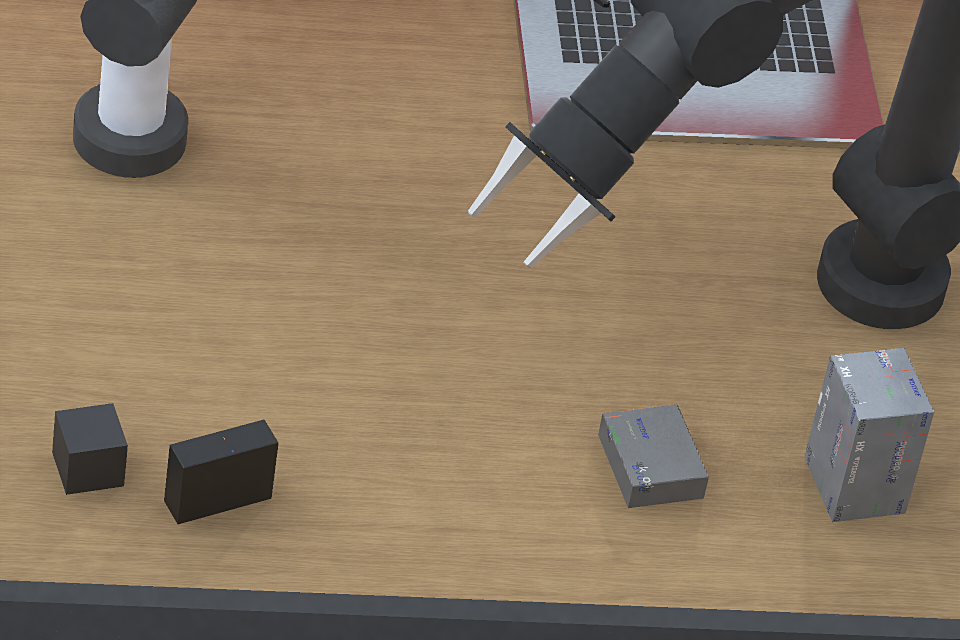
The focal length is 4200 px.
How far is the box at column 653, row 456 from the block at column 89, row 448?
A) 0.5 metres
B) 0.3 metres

A)

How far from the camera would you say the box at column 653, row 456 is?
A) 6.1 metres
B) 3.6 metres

B)

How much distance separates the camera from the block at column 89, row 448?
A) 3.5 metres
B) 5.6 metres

A)

